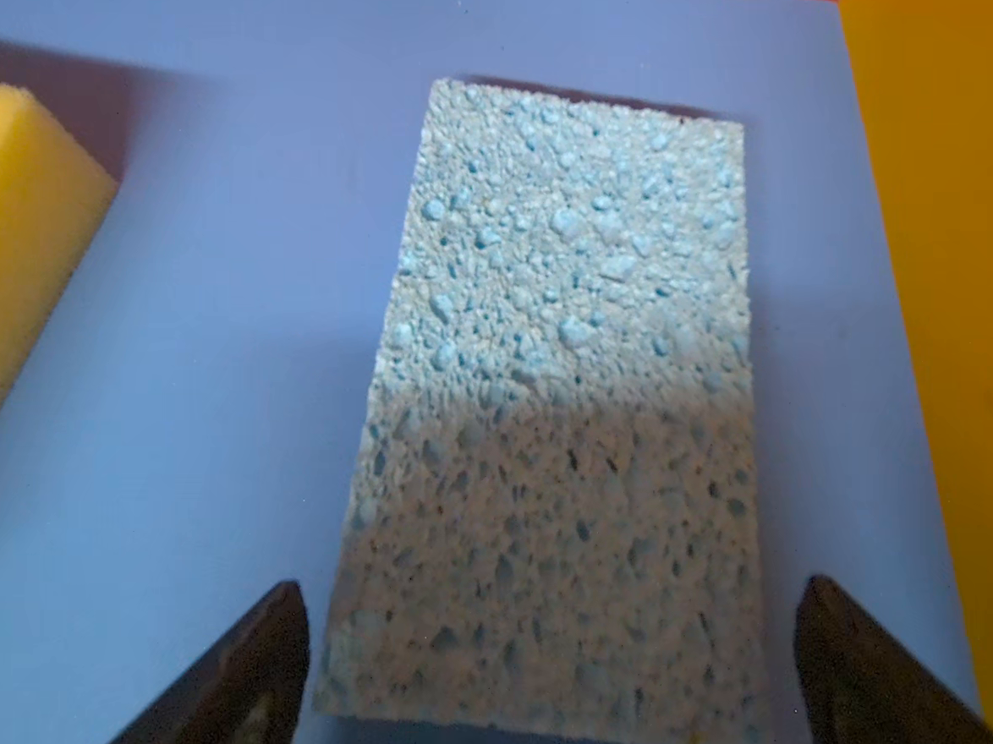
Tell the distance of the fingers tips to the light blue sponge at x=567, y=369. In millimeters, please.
42 mm
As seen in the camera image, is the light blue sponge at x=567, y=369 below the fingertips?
no
